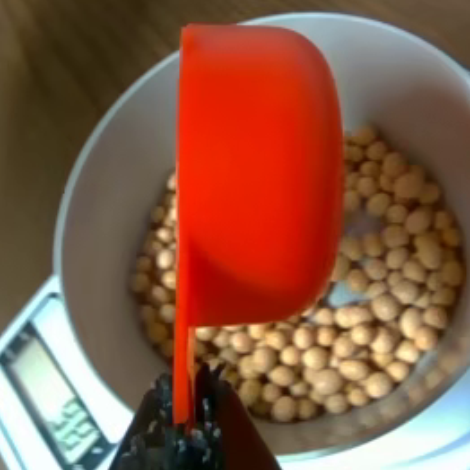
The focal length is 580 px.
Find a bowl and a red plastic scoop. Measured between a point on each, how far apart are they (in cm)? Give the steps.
Bowl: at (408, 92), depth ≈ 15.4 cm
Red plastic scoop: at (257, 128), depth ≈ 10.1 cm
Difference in the image plane ≈ 5.1 cm
Depth difference = 15.4 - 10.1 = 5.3 cm
Total distance = √(difference in the image plane² + depth difference²) = √(5.1² + 5.3²) = 7.4 cm
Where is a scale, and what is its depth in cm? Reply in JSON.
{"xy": [54, 415], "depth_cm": 22.6}
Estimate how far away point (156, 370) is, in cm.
16.7
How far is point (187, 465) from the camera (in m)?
0.073
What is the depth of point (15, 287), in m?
0.280
